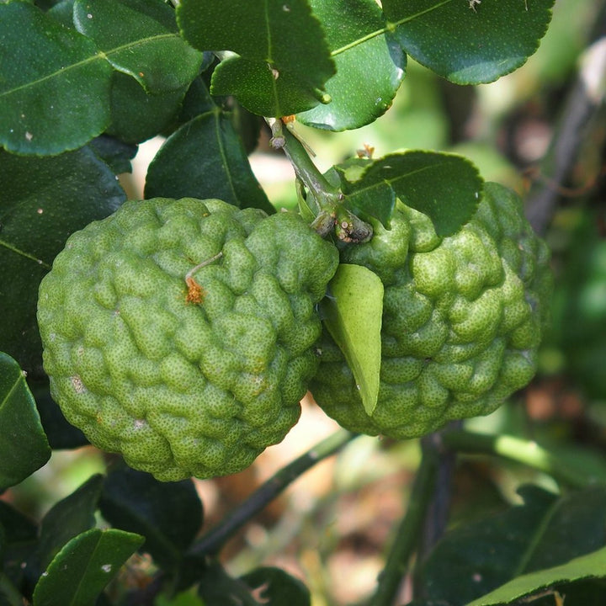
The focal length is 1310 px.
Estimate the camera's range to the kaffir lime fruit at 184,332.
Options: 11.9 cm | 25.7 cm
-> 25.7 cm
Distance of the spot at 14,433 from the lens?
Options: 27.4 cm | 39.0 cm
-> 27.4 cm
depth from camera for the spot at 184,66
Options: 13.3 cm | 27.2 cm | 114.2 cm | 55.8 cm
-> 27.2 cm
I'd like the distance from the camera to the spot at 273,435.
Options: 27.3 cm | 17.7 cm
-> 27.3 cm
